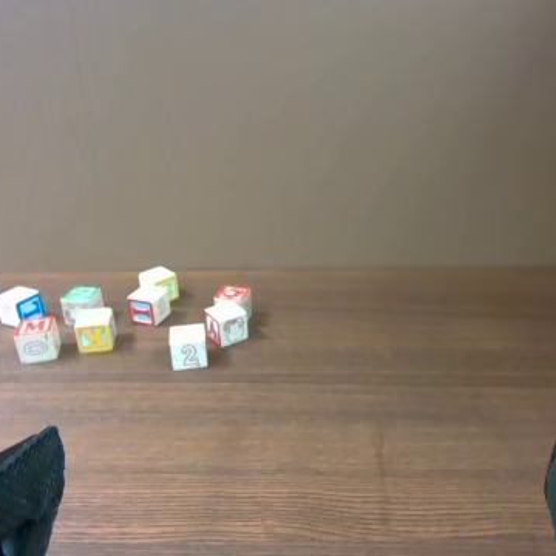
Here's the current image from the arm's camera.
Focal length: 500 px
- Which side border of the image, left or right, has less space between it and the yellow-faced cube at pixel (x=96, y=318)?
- Left
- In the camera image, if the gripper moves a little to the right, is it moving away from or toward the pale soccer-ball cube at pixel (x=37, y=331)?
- Away from
